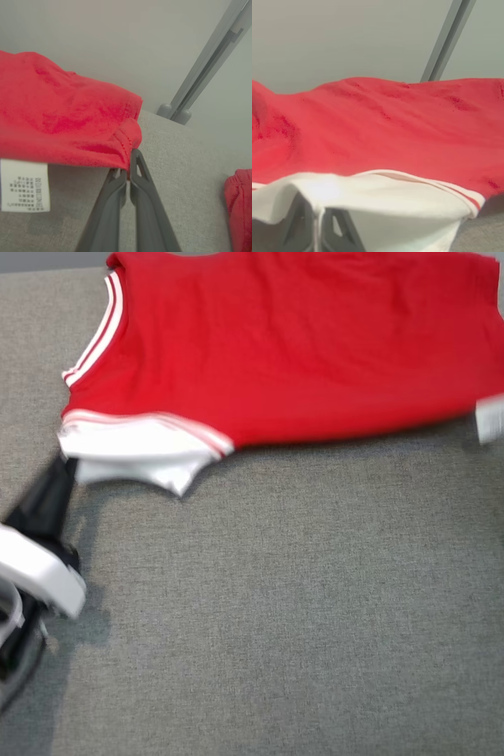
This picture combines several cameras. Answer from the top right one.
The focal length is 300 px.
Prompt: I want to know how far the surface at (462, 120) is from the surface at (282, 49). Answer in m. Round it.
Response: 0.38 meters

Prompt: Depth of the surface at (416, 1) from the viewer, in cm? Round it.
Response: 68 centimeters

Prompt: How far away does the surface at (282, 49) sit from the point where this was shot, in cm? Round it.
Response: 58 centimeters

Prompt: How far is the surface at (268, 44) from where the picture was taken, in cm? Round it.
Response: 56 centimeters

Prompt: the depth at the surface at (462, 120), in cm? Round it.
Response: 35 centimeters

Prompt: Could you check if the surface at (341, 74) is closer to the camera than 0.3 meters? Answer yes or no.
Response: no

